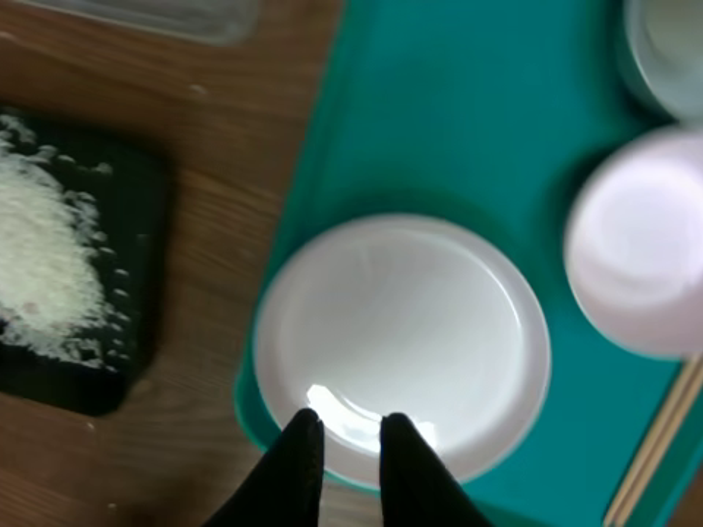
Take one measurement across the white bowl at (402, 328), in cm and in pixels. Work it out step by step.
True size ~ 19.0 cm
Edges: (256, 363), (546, 335)
Size in the image = sqrt((546 - 256)**2 + (363 - 335)**2) = 291 px
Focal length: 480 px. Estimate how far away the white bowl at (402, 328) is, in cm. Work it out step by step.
Depth = focal length * true size / size in the image = 480 * 19.0 / 291 = 31.3 cm
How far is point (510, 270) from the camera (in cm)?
29.8
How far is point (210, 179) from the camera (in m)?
0.31
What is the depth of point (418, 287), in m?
0.31
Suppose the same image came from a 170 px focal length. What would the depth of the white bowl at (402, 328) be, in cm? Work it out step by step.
Depth = focal length * true size / size in the image = 170 * 19.0 / 291 = 11.1 cm
